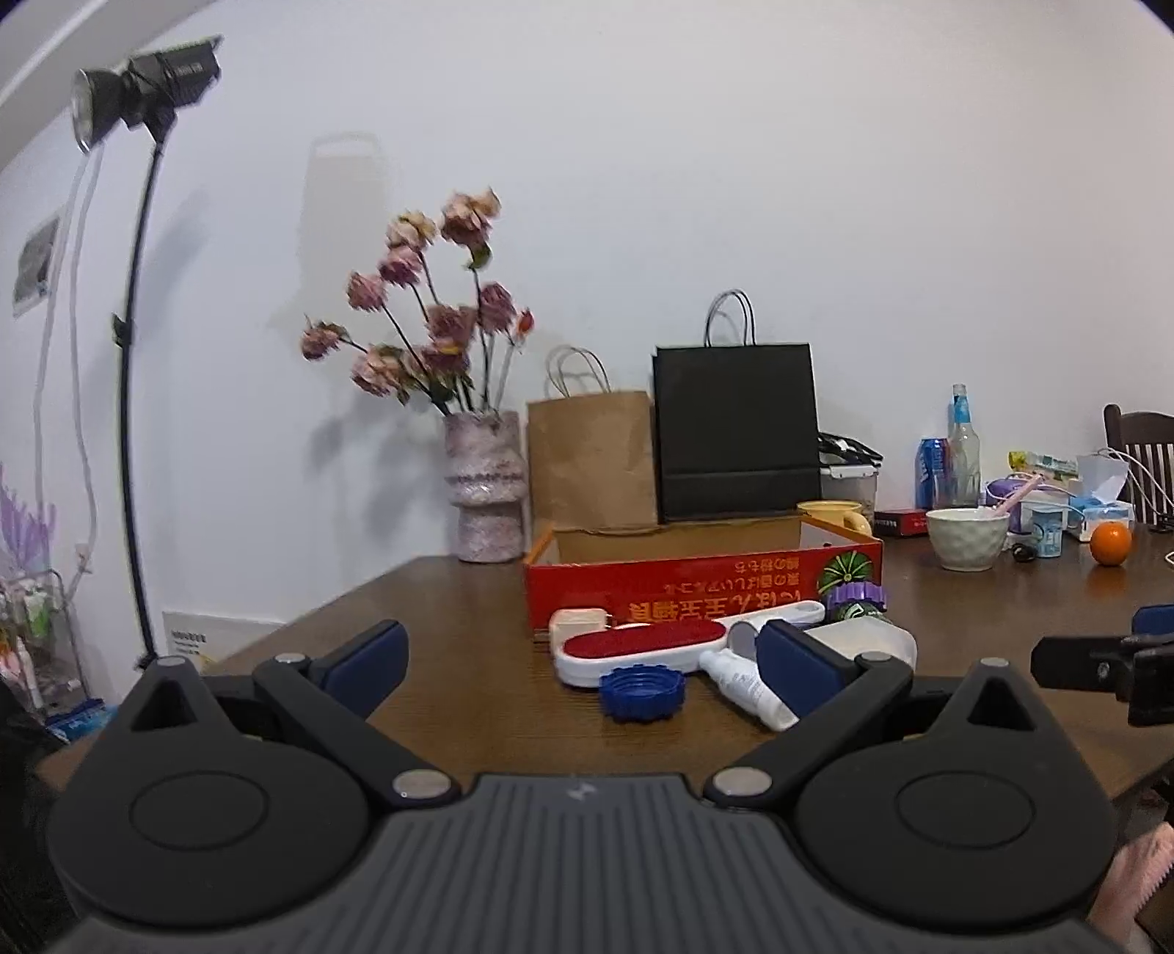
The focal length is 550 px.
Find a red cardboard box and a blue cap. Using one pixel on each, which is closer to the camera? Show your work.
Red cardboard box: at (715, 568), depth ≈ 45.4 cm
Blue cap: at (633, 693), depth ≈ 31.0 cm
Compare the depths: 31.0 < 45.4
Closer: blue cap
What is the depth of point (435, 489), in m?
0.975
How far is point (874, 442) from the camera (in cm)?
90.0
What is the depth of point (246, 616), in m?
1.033
